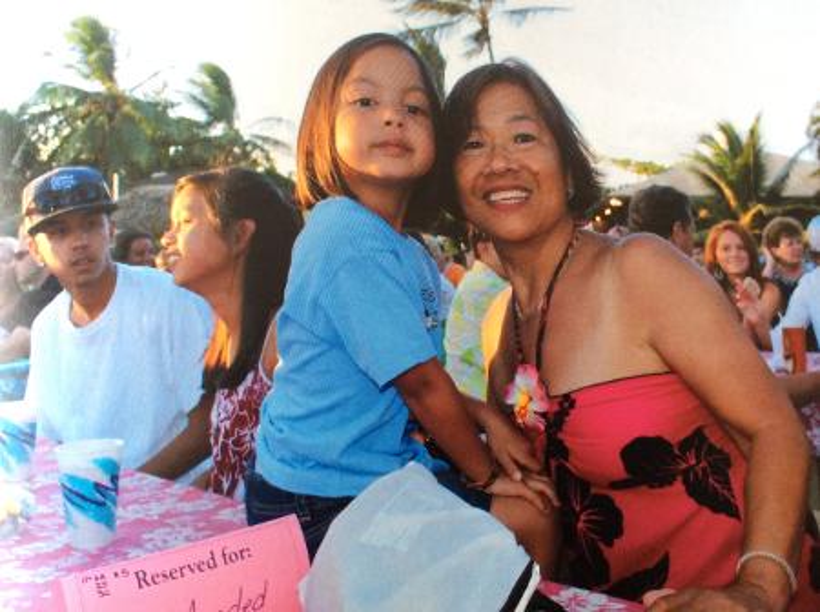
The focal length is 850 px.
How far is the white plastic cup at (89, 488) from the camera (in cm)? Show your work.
Edge pixels: (89, 439), (89, 551)
Actual size ≈ 13.2 cm
Size in the image = 551 - 439 = 112 px
Depth = focal length × actual size / size in the image = 850 × 13.2 / 112 = 100.2 cm
